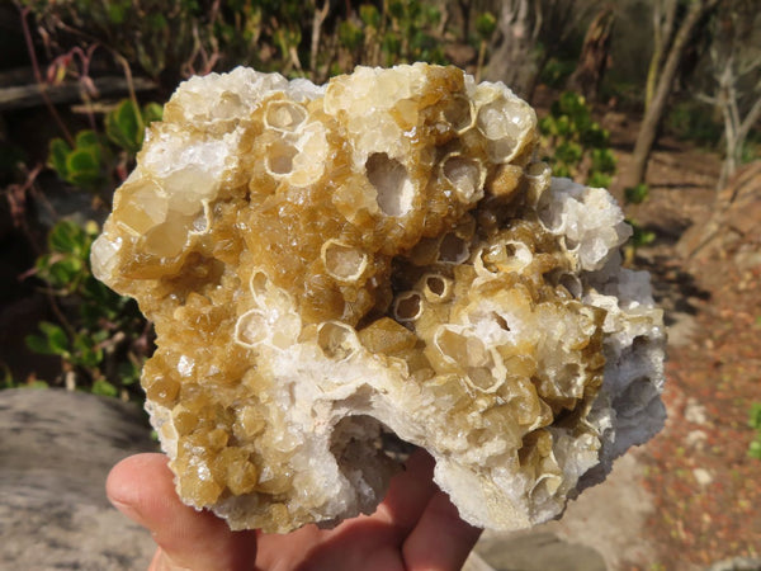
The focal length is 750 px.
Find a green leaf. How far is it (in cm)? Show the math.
Pixel: (124, 127)
Endpoints: (119, 103), (131, 152)
Size in the image = sqrt((131 - 119)^2 + (152 - 103)^2) = 50 px
Physical size ≈ 4.0 cm
Distance from the camera = focal length * physical size / size in the image = 750 * 4.0 / 50 = 60.0 cm
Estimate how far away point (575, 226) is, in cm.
37.2
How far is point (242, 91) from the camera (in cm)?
37.4
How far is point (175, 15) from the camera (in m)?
0.874
